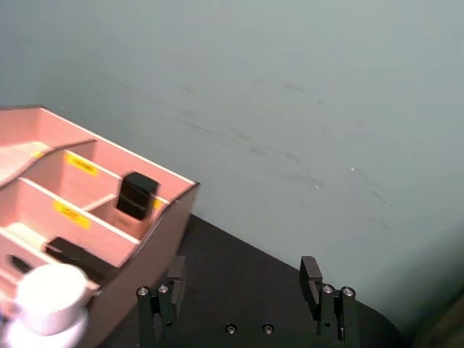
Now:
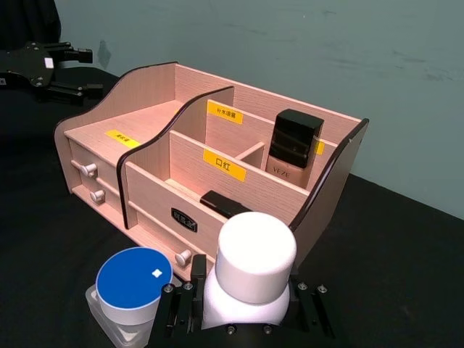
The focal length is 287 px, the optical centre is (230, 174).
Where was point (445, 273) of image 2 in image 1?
[251, 300]
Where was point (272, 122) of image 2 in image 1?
[121, 180]
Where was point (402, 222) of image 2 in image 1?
[231, 260]
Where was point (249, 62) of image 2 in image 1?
[122, 113]
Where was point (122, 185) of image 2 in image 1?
out of view
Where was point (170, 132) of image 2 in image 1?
[21, 180]
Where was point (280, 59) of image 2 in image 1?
[149, 116]
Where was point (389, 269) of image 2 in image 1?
[212, 300]
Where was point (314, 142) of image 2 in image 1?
[152, 199]
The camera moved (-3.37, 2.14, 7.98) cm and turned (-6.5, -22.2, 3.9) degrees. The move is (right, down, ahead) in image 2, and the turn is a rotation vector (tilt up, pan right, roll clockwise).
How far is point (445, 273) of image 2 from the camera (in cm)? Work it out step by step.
In image 1: (251, 300)
Lens distortion: small
Corrected for the turn = (251, 300) rotated by (6.5, 22.2, -3.9) degrees = (377, 269)
Disparity in x = 377 - 445 = -68 px
Pixels from centre = 377 - 230 = 147 px
Depth = (focal length × move right - pixels from centre × move ahead) / disparity = (287 × (-3.37) - 147 × 7.98) / (-68) = (-967.19 - 1173.06) / (-68) = -2140.25 / (-68) = 31.5 cm
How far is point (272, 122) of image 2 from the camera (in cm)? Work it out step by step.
In image 1: (121, 180)
Lens distortion: small
Corrected for the turn = (121, 180) rotated by (6.5, 22.2, -3.9) degrees = (236, 151)
Disparity in x = 236 - 272 = -36 px
Pixels from centre = 236 - 230 = 6 px
Depth = (focal length × move right - pixels from centre × move ahead) / disparity = (287 × (-3.37) - 6 × 7.98) / (-36) = (-967.19 - 47.88) / (-36) = -1015.07 / (-36) = 28.2 cm
